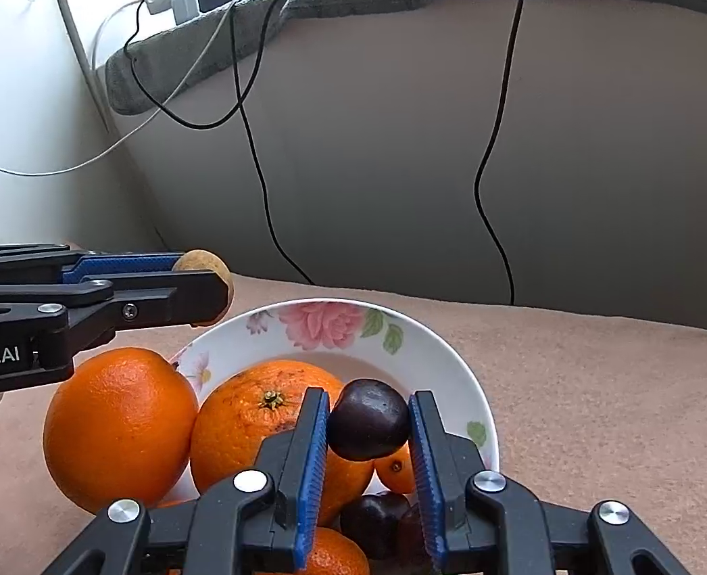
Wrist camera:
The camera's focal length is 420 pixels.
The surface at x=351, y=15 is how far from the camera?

274 millimetres.

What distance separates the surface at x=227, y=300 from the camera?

150 millimetres.

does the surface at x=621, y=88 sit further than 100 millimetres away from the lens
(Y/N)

Y.

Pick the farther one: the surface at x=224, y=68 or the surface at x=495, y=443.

The surface at x=224, y=68.

